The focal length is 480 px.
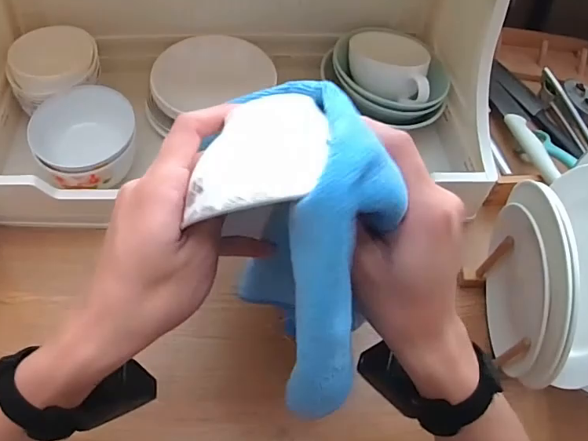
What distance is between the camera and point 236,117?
243mm

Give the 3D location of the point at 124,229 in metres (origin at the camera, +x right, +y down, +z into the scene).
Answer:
(-0.084, 0.005, 0.229)

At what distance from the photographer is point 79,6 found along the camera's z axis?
0.525 metres

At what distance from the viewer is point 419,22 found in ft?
2.030

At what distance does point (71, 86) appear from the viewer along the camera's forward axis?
0.478 metres

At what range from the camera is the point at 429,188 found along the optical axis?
248 mm

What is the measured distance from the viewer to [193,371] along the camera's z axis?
0.414 m

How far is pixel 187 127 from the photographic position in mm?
242

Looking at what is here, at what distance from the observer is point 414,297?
25.3cm

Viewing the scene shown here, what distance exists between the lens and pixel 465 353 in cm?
28.3

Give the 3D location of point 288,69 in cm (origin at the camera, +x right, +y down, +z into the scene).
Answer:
(-0.2, -20.0, 62.7)
